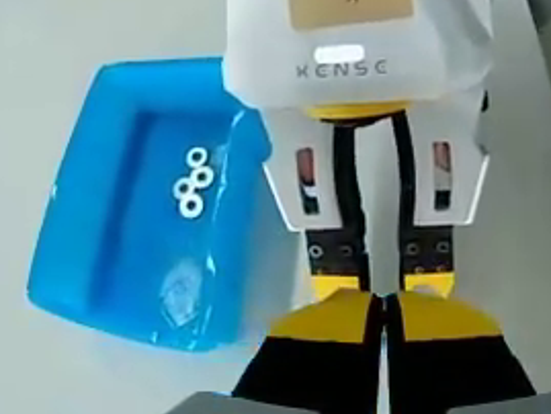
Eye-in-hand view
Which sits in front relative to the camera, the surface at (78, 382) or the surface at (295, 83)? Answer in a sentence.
The surface at (295, 83) is closest.
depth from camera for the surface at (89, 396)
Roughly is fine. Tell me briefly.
24 centimetres, roughly.
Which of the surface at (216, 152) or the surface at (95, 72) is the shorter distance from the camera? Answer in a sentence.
The surface at (216, 152) is nearer.
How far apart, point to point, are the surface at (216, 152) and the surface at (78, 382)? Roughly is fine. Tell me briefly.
approx 19 centimetres
